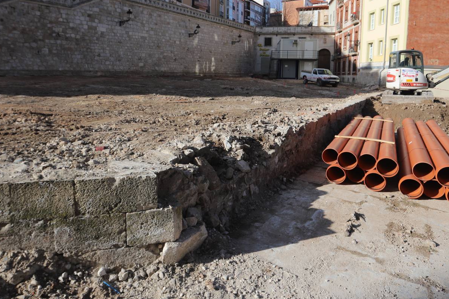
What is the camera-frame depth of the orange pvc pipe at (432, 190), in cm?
507.0
